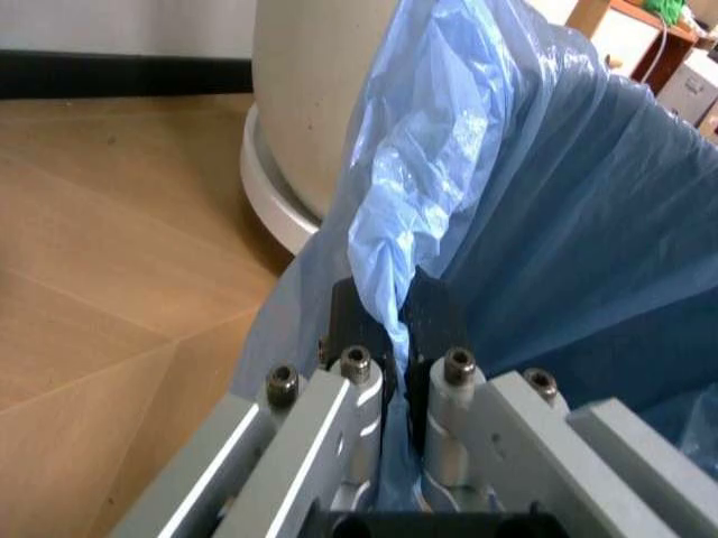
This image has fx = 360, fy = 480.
### Which one is more in the foreground, the surface at column 649, row 266 or the surface at column 351, row 395?
It looks like the surface at column 351, row 395 is nearer.

### Which one is more in the foreground, the surface at column 543, row 55 or the surface at column 558, row 209?
It looks like the surface at column 543, row 55 is nearer.

### Which one is more in the foreground, the surface at column 591, row 323 or the surface at column 649, row 186?
It looks like the surface at column 649, row 186 is nearer.

### Say the depth of the crinkly light-blue bag at column 539, row 224.
It's roughly 19.7 cm from the lens.

### Is the surface at column 579, row 231 nearer than 30 cm to the camera or not?
Yes.

### Say how far the surface at column 649, row 266 is from the crinkly light-blue bag at column 539, row 224.
About 6.1 cm.

### Find the distance between the surface at column 351, row 395 and the surface at column 543, row 55.
Looks like 13.2 cm.

